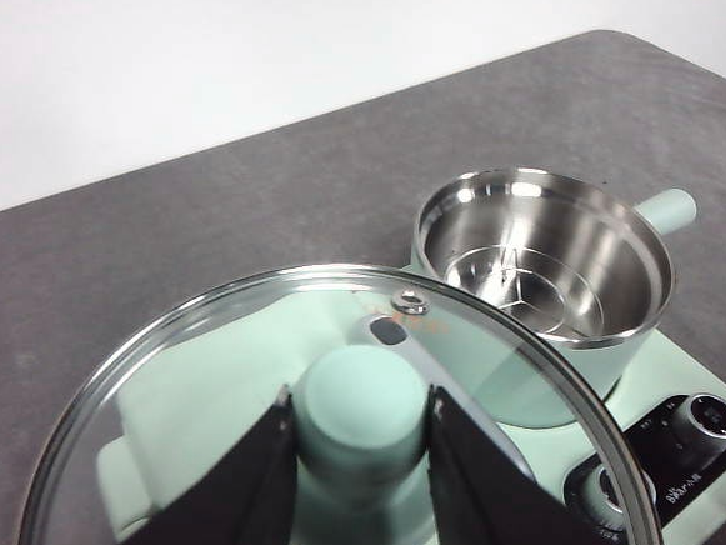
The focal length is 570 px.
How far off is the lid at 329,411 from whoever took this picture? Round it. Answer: 11 centimetres
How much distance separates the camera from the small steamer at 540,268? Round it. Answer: 41 centimetres
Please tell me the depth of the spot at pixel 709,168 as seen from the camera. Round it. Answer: 67 centimetres
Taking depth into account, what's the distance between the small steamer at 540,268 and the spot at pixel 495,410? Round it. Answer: 13 centimetres
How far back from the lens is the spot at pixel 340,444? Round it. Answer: 11 centimetres
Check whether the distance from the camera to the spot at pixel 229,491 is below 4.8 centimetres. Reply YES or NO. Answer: NO
